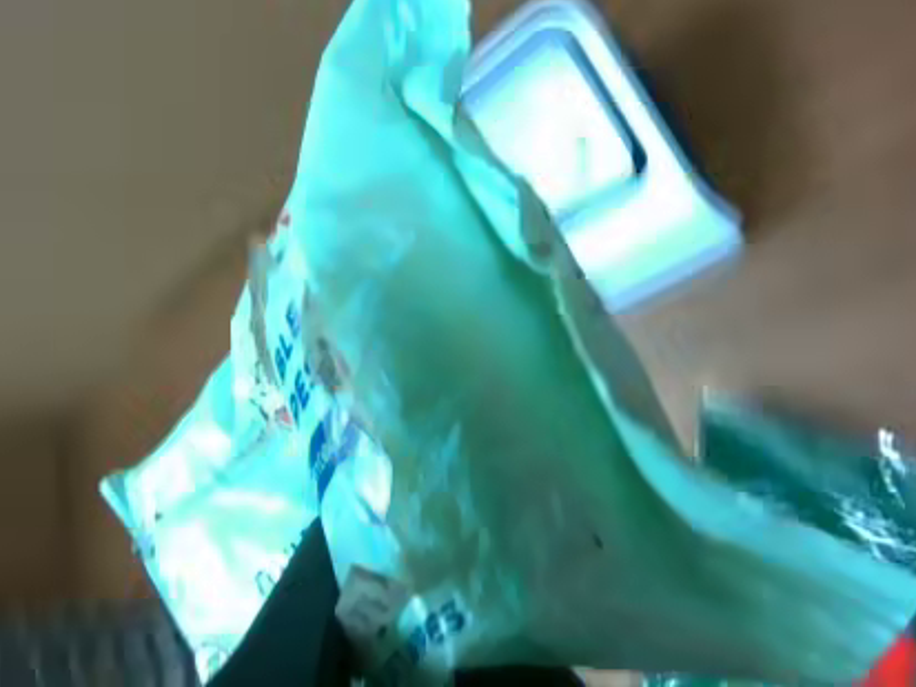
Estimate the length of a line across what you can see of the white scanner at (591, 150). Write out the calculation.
Actual size ≈ 14.6 cm
Endpoints: (504, 22), (680, 281)
Size in pixels = √((680 - 504)² + (281 - 22)²) = 313 px
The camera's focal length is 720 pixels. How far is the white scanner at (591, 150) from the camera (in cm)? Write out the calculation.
Distance from the camera = focal length × actual size / size in pixels = 720 × 14.6 / 313 = 33.6 cm
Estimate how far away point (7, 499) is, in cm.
85.3
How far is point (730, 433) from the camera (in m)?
0.326
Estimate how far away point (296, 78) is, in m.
0.442
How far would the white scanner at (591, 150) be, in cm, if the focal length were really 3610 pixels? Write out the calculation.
Distance from the camera = focal length × actual size / size in pixels = 3610 × 14.6 / 313 = 168.4 cm
